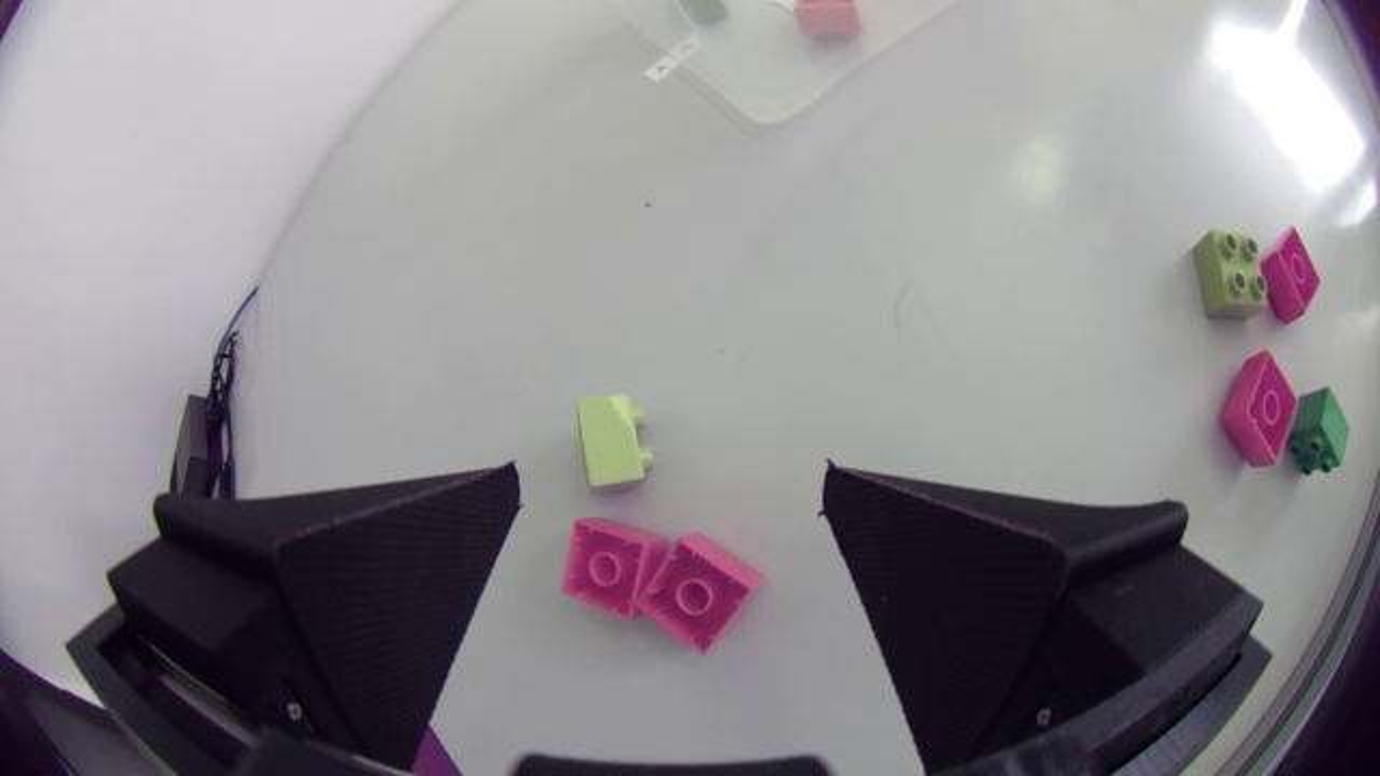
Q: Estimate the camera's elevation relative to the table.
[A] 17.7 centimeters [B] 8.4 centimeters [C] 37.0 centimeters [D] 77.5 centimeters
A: [A]
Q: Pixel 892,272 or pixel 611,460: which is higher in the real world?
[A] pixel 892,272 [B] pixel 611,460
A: [B]
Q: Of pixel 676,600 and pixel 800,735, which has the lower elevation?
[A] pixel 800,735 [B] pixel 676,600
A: [A]
